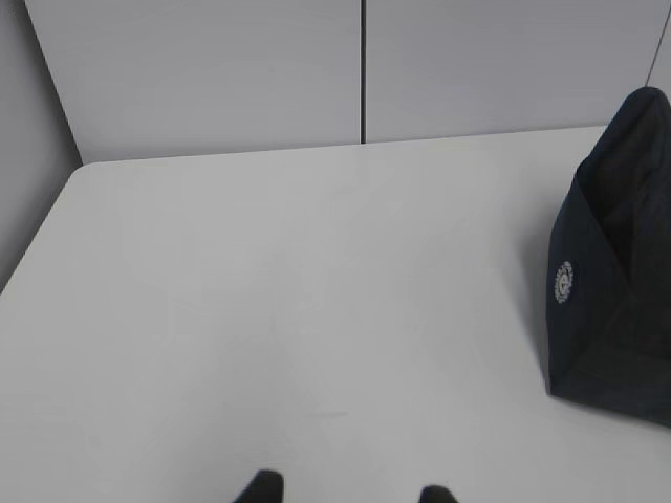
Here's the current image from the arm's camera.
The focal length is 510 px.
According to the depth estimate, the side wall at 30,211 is 0.61 metres from the camera.
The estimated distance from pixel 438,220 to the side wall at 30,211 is 0.47 metres.
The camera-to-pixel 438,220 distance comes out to 0.56 metres.
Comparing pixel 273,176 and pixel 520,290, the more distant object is pixel 273,176.
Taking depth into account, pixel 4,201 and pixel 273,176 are 0.29 metres apart.
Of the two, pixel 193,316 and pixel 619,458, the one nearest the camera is pixel 619,458.
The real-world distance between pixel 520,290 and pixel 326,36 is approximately 0.36 metres.
